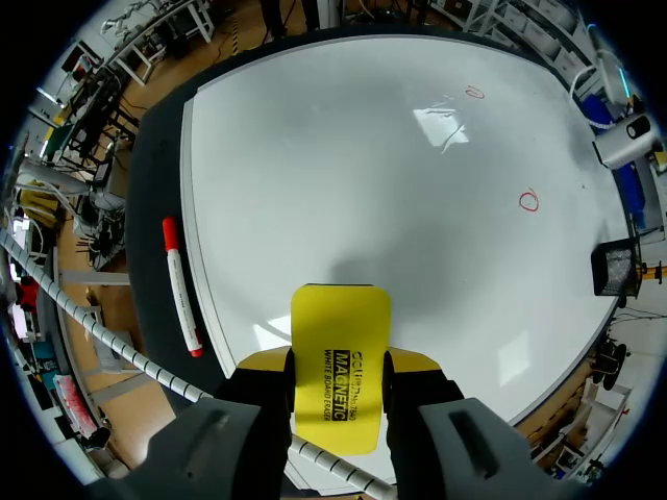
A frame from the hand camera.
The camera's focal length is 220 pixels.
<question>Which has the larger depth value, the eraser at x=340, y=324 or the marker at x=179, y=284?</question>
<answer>The marker.</answer>
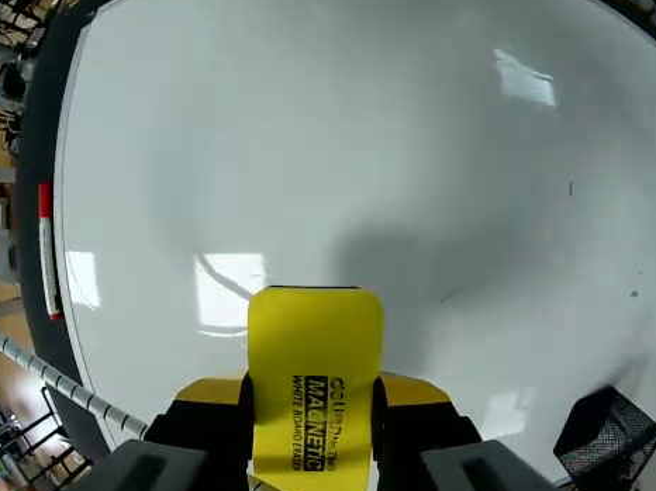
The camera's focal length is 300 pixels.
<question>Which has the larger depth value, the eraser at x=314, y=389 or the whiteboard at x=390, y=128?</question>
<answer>The whiteboard.</answer>
